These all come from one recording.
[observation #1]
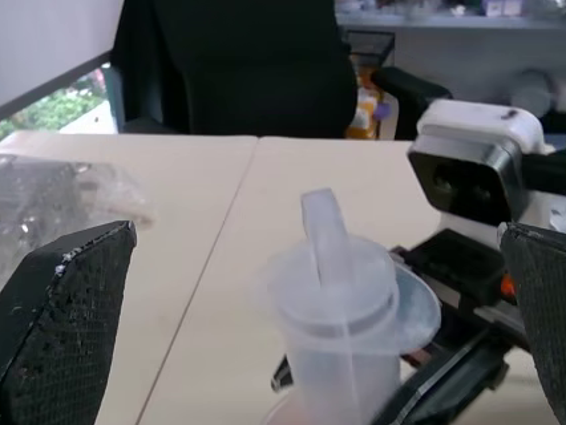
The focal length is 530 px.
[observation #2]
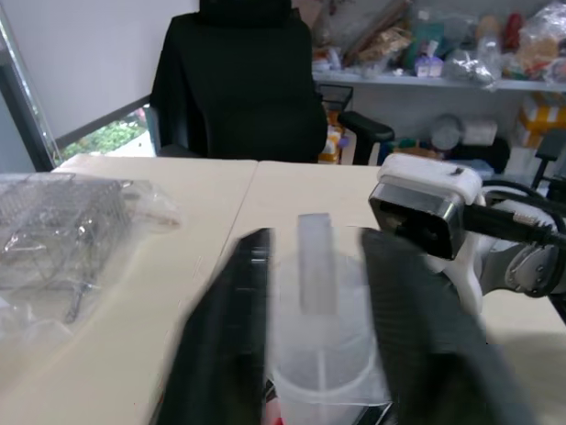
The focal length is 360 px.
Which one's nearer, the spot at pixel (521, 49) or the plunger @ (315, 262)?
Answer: The plunger @ (315, 262).
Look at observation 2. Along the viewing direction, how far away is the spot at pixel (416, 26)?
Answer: 54.9 inches.
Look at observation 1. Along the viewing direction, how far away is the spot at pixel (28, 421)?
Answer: 2.4 inches.
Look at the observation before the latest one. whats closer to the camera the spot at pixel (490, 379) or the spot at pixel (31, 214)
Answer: The spot at pixel (490, 379).
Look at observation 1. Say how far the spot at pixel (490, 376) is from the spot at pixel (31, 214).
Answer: 14.6 inches.
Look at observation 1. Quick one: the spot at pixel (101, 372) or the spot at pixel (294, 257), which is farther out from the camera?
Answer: The spot at pixel (294, 257).
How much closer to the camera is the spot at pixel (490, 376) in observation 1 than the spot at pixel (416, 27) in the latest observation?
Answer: 47.0 inches.
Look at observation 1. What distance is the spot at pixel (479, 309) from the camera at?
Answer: 8.0 inches.
